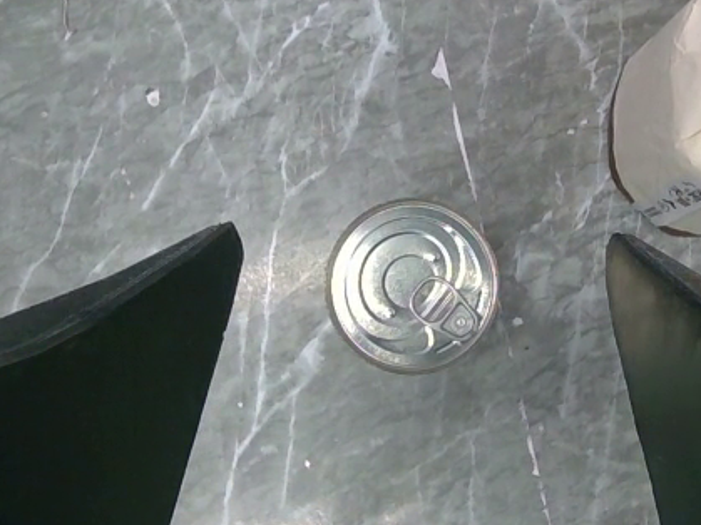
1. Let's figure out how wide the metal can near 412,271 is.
7.1 cm
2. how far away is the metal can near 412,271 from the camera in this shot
28.3 cm
